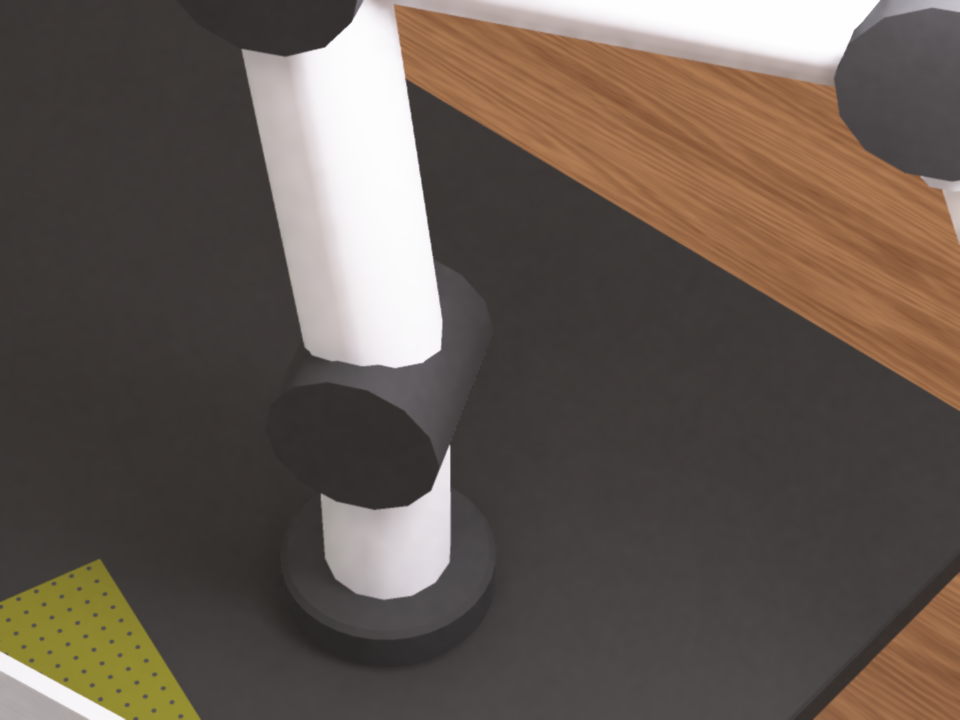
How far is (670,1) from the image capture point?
112.3cm

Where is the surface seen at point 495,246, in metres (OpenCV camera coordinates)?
(0.011, -0.083, 1.736)

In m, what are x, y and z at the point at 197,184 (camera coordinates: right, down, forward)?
(-0.213, -0.132, 1.782)

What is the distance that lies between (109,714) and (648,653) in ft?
1.173

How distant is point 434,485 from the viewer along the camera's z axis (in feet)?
4.624

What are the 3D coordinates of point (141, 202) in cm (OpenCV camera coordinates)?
(-25.3, -11.8, 176.8)

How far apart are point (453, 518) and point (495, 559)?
3.8cm

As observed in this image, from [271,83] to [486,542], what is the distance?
41.4cm

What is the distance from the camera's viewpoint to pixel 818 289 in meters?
2.882

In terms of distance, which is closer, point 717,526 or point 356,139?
point 356,139

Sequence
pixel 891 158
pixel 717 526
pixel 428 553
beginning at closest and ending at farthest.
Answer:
pixel 891 158, pixel 428 553, pixel 717 526

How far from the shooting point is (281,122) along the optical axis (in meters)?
1.205

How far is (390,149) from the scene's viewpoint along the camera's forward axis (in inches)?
48.29

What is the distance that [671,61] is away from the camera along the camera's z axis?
3.185 meters

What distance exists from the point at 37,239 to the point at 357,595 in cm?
43.7

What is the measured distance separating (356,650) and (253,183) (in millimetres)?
459

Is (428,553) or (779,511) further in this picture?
(779,511)

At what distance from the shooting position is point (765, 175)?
3026 mm

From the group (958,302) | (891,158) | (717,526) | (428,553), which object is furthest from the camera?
(958,302)

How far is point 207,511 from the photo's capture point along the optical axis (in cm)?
156.0

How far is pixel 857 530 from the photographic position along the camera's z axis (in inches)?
61.05

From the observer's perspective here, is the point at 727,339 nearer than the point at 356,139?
No

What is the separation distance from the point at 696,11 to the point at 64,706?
20.46 inches
